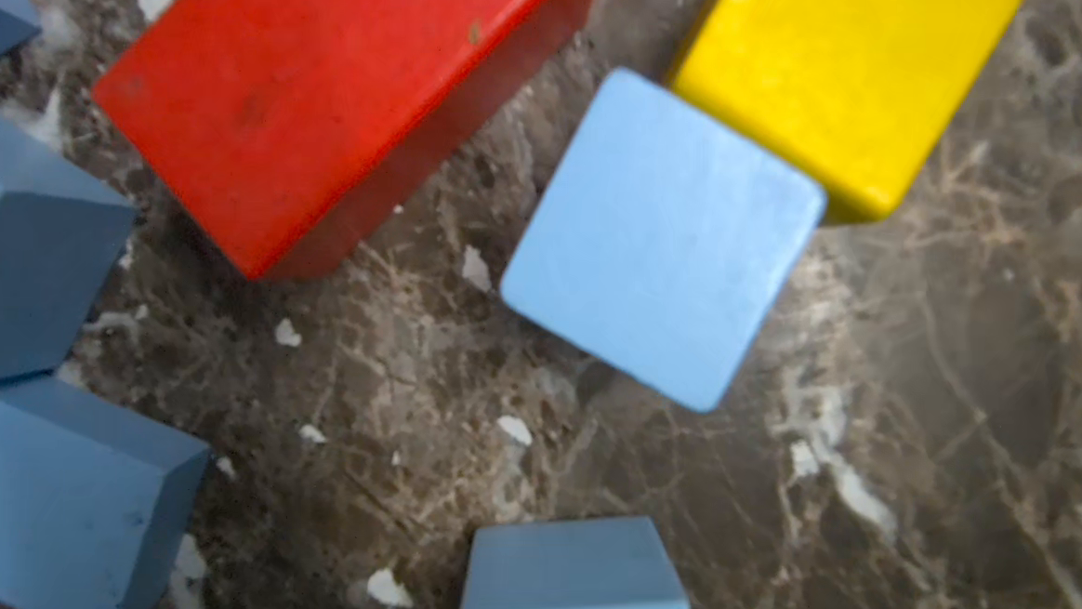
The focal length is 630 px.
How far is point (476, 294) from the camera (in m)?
0.106
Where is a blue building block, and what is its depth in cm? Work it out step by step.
Pixel: (672, 229)
Edges: (552, 180), (772, 302)
Span in the image = √((772 − 552)² + (302 − 180)²) = 252 px
Real span ≈ 3.0 cm
Depth = focal length × real span ÷ span in the image = 630 × 3.0 ÷ 252 = 7.5 cm
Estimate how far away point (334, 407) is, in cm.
10.8
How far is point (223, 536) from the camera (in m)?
0.111
